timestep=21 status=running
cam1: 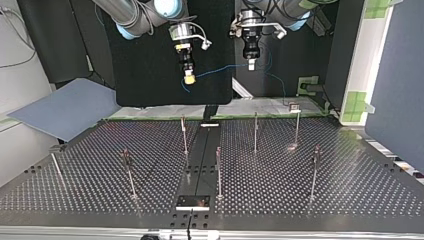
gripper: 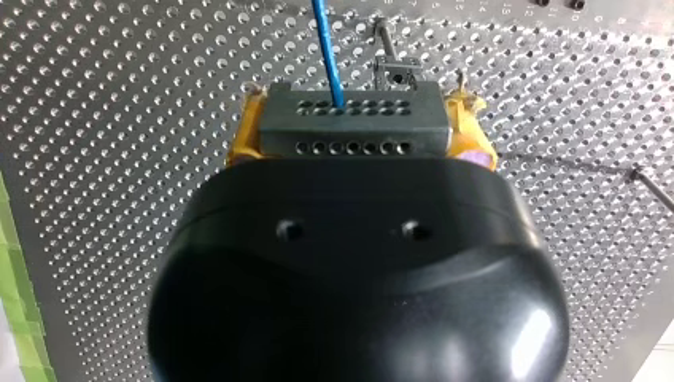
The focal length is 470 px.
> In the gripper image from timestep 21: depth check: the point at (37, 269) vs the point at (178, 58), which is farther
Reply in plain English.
Between the point at (37, 269) and the point at (178, 58), the one lying at greater depth is the point at (37, 269).
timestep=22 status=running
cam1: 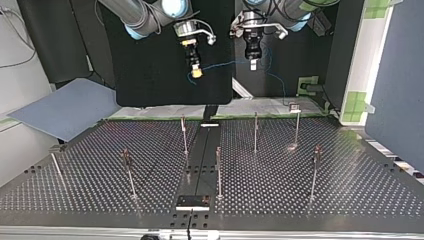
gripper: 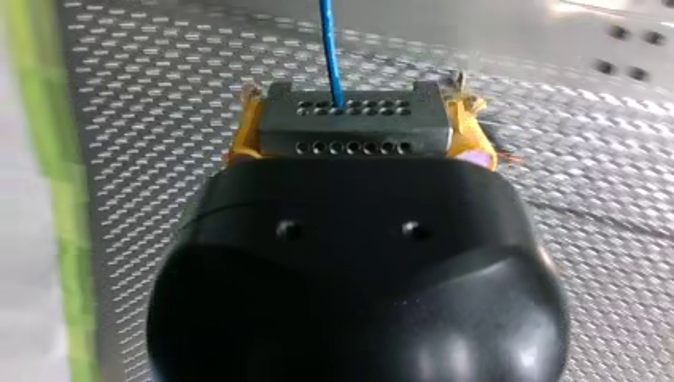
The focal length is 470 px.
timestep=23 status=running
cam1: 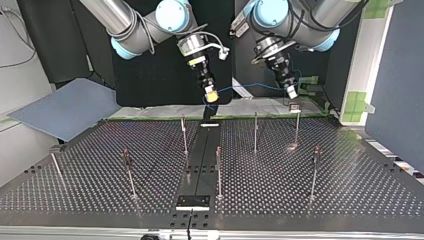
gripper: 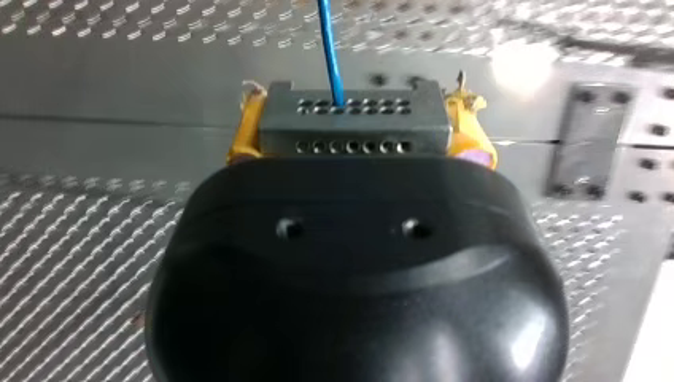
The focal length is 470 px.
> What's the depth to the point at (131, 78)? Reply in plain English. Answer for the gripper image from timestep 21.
Relative to the camera, the point at (131, 78) sits at a depth of 438 mm.
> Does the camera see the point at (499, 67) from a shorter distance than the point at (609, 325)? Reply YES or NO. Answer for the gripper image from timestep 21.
YES.
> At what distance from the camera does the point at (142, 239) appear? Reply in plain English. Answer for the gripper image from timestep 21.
The camera depth at the point at (142, 239) is 542 mm.
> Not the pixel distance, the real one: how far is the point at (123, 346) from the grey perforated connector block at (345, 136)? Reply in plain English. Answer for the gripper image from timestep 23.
Between the point at (123, 346) and the grey perforated connector block at (345, 136), the distance is 463 mm.
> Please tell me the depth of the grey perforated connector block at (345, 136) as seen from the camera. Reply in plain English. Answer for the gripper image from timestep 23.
The camera is separated from the grey perforated connector block at (345, 136) by 119 mm.
